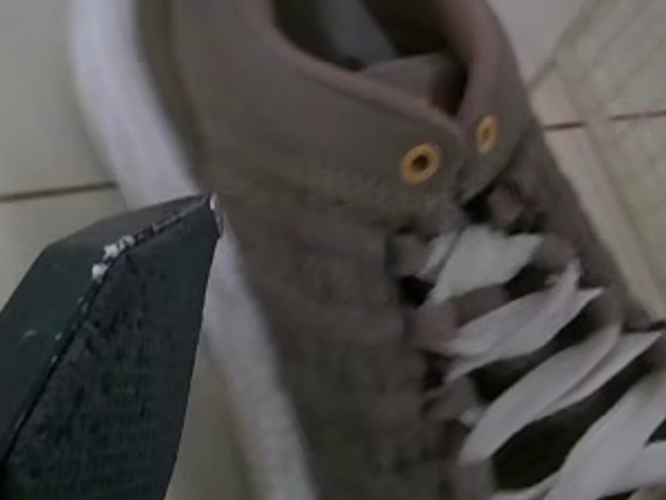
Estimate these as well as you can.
**Question:** is the camera less than 30 centimetres away from pixel [330, 410]
**Answer:** yes

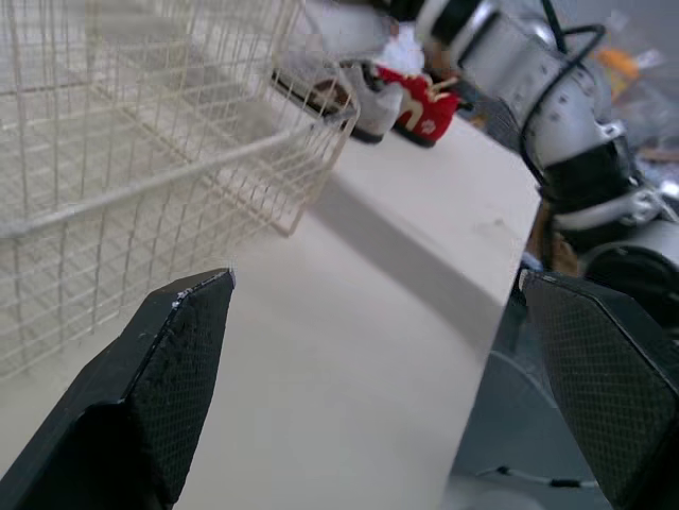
**Question:** is the camera less than 40 centimetres away from pixel [36, 134]
**Answer:** yes

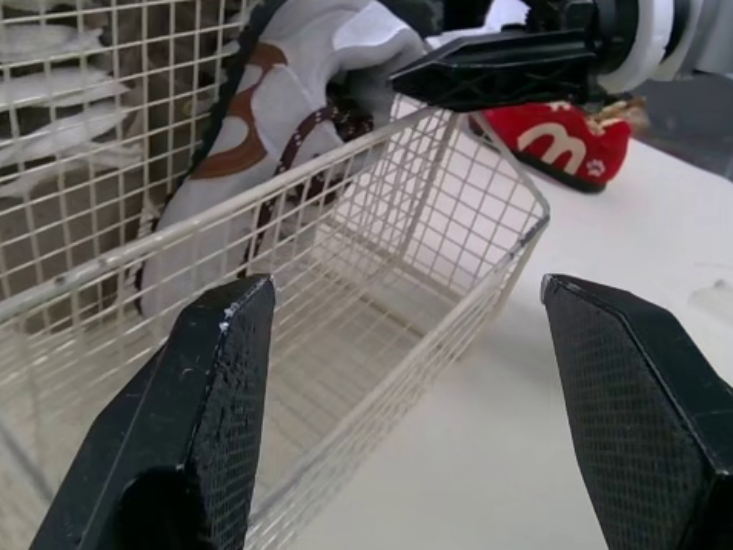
**Question:** is the camera less than 5.1 centimetres away from pixel [139, 377]
**Answer:** no

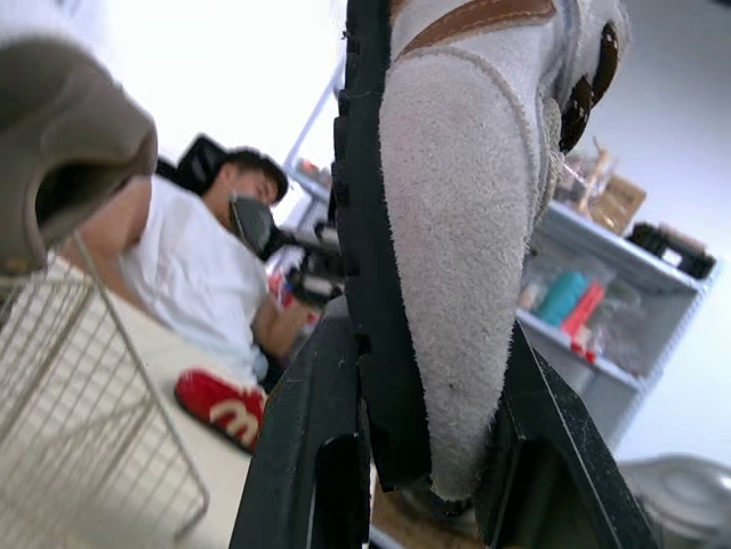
**Question:** is the camera less than 80 centimetres away from pixel [215, 348]
**Answer:** no

